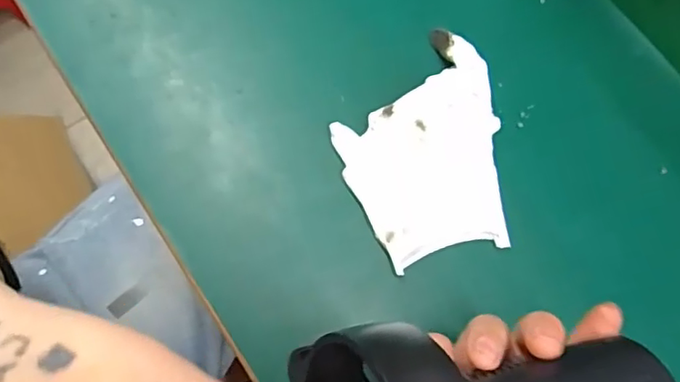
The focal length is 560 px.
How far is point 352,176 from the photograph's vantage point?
0.357 m

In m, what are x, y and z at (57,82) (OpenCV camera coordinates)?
(-0.584, -0.225, 1.167)

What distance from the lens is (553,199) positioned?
366mm

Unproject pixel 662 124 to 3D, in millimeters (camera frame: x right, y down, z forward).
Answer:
(219, -45, 383)

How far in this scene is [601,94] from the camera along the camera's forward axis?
1.267ft

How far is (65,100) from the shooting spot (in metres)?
1.180

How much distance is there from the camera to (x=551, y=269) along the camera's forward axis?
0.350 metres

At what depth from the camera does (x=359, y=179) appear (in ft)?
1.167

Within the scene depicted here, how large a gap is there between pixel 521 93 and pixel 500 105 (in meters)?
0.019

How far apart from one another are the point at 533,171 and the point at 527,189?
14 mm

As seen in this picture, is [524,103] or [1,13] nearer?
[524,103]

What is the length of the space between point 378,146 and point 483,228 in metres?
0.082

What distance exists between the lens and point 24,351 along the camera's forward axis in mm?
149

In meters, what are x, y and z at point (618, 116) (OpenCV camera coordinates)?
(0.189, -0.051, 0.384)

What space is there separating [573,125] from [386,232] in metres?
0.151

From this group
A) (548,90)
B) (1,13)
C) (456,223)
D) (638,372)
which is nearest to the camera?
(638,372)

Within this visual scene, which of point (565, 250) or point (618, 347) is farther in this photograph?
point (565, 250)

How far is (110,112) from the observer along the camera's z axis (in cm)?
37.4

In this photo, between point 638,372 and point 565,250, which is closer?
point 638,372

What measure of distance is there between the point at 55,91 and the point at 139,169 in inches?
37.54

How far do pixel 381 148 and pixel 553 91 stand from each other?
13.1 cm

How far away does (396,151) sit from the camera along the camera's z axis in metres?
0.354

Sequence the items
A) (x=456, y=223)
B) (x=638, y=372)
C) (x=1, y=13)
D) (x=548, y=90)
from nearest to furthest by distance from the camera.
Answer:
(x=638, y=372) < (x=456, y=223) < (x=548, y=90) < (x=1, y=13)
